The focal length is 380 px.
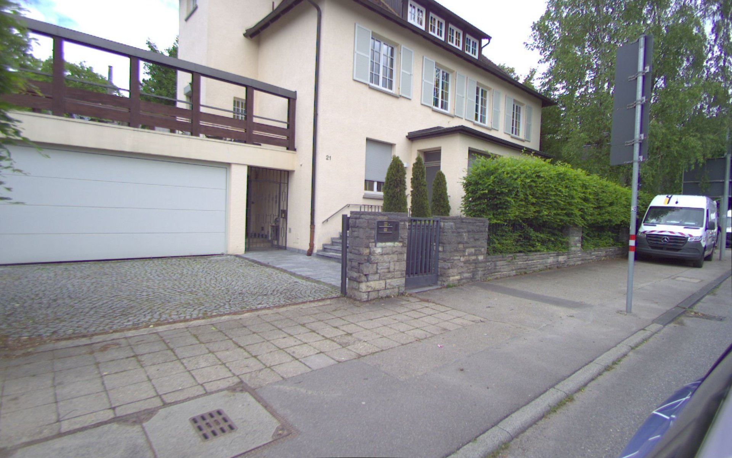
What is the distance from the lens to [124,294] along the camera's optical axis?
6.06 meters

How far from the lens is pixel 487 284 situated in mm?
7877

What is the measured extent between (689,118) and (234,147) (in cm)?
2233

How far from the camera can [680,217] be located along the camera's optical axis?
48.8ft

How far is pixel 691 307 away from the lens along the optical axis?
702 centimetres

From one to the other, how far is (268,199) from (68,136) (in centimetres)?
611

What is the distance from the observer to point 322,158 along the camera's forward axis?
437 inches

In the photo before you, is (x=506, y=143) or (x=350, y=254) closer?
(x=350, y=254)

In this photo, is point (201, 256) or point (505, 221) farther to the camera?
point (201, 256)

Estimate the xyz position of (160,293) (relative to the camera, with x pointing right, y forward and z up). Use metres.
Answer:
(-3.30, 6.23, -1.09)

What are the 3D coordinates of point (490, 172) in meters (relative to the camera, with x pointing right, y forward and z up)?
(3.01, 8.82, 1.17)

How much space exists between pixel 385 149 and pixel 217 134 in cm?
544

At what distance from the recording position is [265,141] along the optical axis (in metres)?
11.4

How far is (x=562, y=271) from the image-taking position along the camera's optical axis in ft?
33.6

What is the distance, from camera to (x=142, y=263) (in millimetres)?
8563

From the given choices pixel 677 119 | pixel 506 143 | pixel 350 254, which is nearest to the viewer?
pixel 350 254

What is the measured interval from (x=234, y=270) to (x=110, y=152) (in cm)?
413

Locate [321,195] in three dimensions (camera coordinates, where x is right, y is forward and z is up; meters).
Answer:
(-1.15, 11.13, 0.81)

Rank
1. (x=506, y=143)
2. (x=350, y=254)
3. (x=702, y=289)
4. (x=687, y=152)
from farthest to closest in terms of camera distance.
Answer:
(x=687, y=152) → (x=506, y=143) → (x=702, y=289) → (x=350, y=254)

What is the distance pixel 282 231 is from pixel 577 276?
28.7 ft

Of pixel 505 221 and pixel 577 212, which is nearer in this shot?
pixel 505 221

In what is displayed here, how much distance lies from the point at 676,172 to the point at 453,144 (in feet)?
43.2

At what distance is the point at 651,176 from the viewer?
635 inches
